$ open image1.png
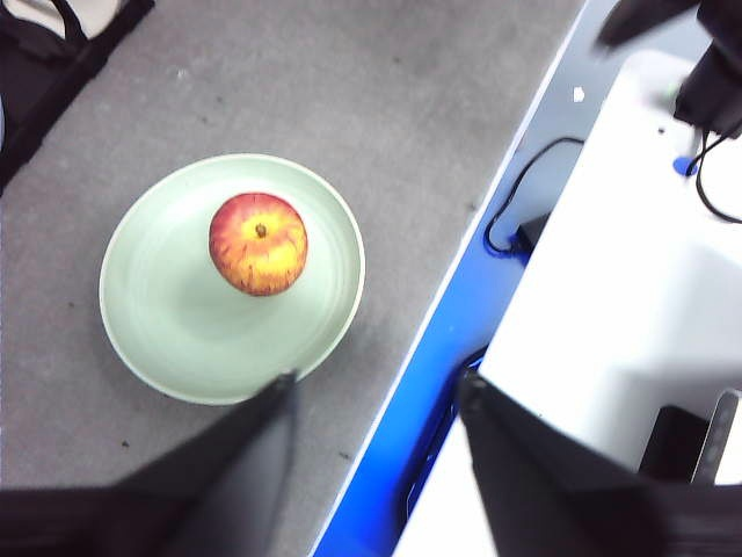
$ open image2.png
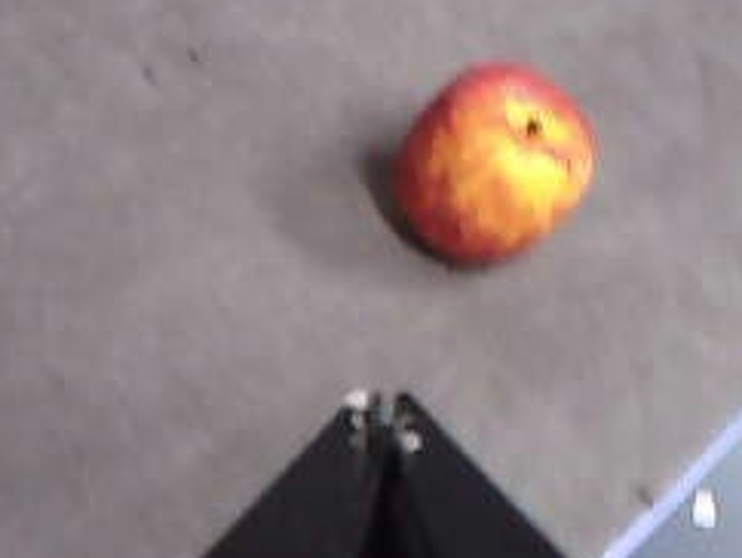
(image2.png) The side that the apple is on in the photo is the right.
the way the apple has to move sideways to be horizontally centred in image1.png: right.
